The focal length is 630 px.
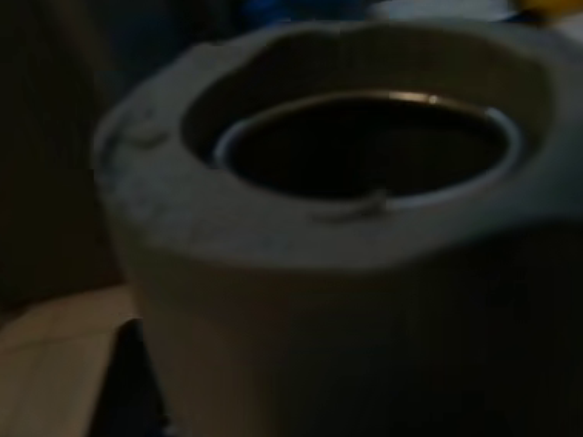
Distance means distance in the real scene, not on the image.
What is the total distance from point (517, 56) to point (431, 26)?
0.012 meters

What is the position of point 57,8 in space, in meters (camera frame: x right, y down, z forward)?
(-0.316, -0.284, 0.865)

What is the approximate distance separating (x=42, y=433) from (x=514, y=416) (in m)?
1.043

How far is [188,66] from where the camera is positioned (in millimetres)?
91

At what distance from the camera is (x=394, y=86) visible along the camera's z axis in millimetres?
85

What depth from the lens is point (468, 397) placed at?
61 mm

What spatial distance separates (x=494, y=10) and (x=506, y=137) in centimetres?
167.7

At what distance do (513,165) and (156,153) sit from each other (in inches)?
1.54

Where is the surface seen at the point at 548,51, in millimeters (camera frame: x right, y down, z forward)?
(33, -21, 81)

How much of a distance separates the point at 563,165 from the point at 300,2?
1.494m

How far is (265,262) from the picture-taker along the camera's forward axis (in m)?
0.054

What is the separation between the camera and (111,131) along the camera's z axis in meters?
0.075

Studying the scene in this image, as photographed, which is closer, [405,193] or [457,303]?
[457,303]

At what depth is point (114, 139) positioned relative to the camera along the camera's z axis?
73 mm

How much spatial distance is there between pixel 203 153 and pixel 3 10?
0.920 metres

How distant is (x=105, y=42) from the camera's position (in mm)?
919

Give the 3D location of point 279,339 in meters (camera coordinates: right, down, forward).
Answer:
(-0.001, 0.011, 0.057)

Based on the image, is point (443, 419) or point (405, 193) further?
point (405, 193)

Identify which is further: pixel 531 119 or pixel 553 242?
pixel 531 119

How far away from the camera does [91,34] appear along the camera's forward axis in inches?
35.20

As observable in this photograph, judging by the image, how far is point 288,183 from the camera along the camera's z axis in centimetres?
9.7
